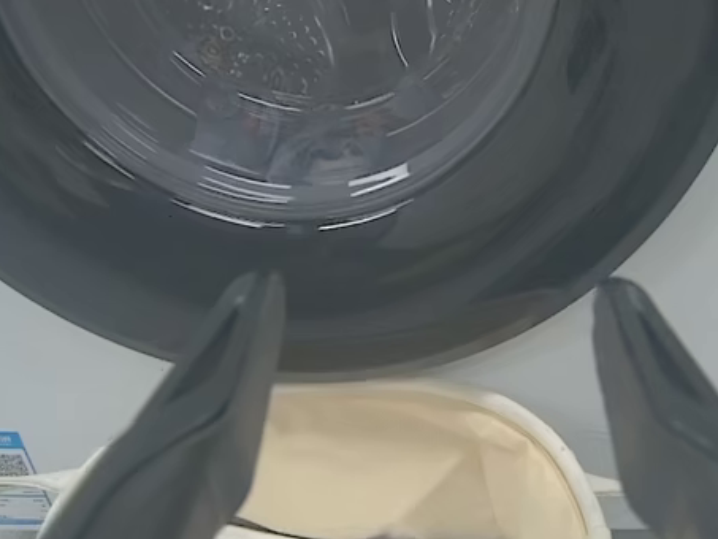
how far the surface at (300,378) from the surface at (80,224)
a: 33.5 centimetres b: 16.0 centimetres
b
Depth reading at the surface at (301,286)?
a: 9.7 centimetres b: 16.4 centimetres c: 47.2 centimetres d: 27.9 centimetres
c
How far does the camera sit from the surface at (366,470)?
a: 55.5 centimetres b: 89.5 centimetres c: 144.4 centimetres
a
